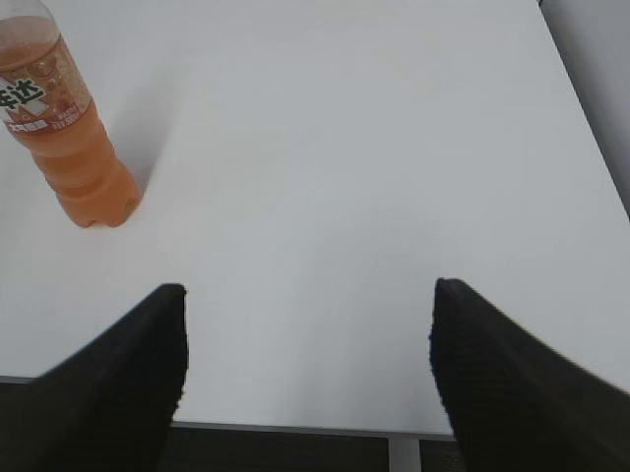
Prompt: how much do i slide the jaws over and up or down so they're lined up on the bottle at pixel (49,113)
Response: 0.176 m to the left, 0.000 m up

Prompt: how much do i slide the jaws over and up or down so they're lined up on the label at pixel (44,93)
Response: 0.174 m to the left, 0.014 m up

Prompt: Along the approach axis, how far is the label at pixel (44,93) ahead of the jaws?
Response: 0.234 m

Prompt: So how far away from us is the bottle at pixel (49,113) in this picture?
Response: 0.335 m

